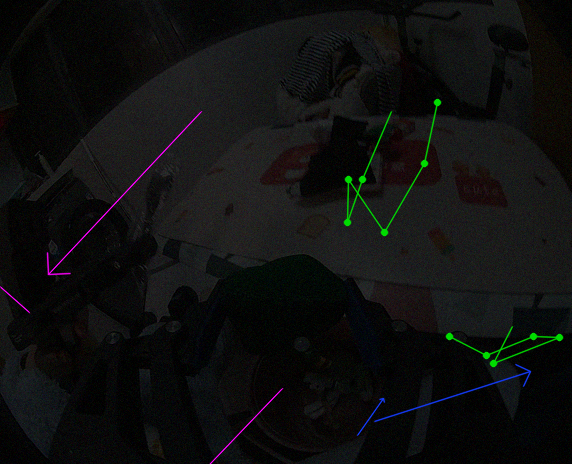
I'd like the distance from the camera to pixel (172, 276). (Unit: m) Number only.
1.175
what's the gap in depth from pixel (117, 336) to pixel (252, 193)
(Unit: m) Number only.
0.407
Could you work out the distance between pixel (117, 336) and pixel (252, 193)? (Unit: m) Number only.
0.424
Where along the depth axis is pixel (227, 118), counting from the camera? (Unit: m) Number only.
1.100
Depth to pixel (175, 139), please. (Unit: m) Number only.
1.062
